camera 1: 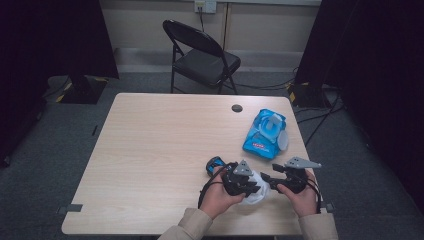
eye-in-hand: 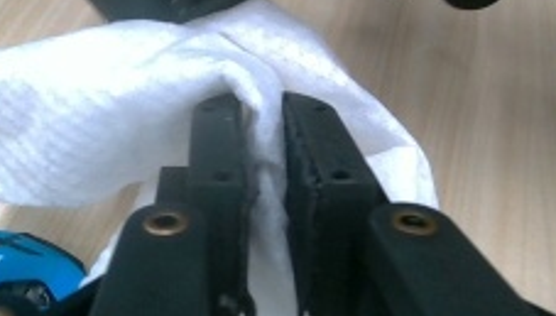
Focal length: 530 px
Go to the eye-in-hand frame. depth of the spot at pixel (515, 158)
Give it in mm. The distance from the camera to the spot at pixel (515, 158) is 211 millimetres.
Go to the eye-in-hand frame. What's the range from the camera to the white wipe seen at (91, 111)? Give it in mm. Looking through the camera, the white wipe seen at (91, 111) is about 93 millimetres away.
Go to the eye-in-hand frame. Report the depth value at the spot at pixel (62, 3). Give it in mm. Measured from the camera, the spot at pixel (62, 3) is 183 millimetres away.
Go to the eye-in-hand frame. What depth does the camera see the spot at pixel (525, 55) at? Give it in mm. The spot at pixel (525, 55) has a depth from the camera of 247 millimetres.
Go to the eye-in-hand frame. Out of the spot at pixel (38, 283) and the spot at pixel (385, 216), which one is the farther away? Comparing how far the spot at pixel (38, 283) and the spot at pixel (385, 216) are from the camera, the farther is the spot at pixel (38, 283).
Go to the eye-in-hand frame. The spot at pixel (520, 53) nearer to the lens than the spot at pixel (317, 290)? nope
